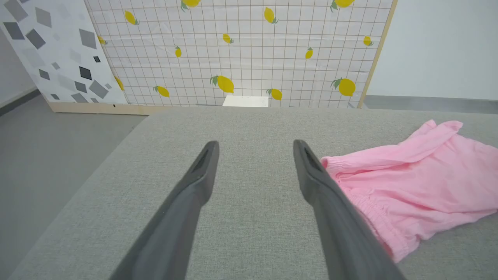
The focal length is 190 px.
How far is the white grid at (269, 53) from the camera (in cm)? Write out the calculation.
True size ≈ 124.6 cm
Edges: (106, 53), (375, 53)
Size in pixels = 375 - 106 = 269 px
Distance from the camera = focal length * true size / size in pixels = 190 * 124.6 / 269 = 88.0 cm
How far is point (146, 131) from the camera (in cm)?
41.4
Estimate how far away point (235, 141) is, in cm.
35.4
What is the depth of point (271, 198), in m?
0.257
